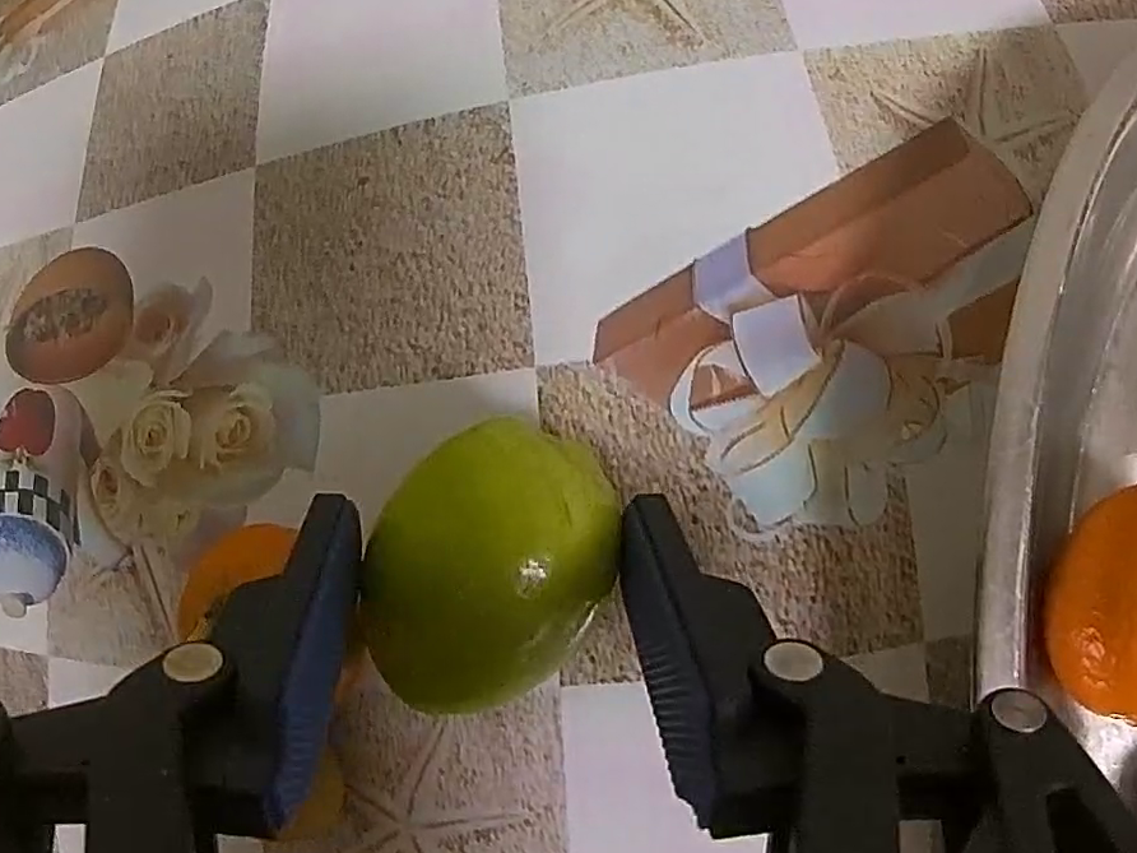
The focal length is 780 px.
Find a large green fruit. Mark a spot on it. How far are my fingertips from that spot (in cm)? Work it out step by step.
Where the fingertips would meet: at (488, 530), depth ≈ 12.9 cm
Large green fruit: at (496, 546), depth ≈ 10.8 cm
Forward = object depth − fingertip depth = 10.8 − 12.9 = -2.1 cm
Right of the fingertips ≈ 0.1 cm
Down from the fingertips ≈ -0.4 cm
Total distance = √(forward² + right² + down²) = √((-2.1)² + 0.1² + (-0.4)²) = 2.1 cm
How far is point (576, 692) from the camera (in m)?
0.130
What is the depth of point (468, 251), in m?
0.165
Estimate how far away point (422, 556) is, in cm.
11.0
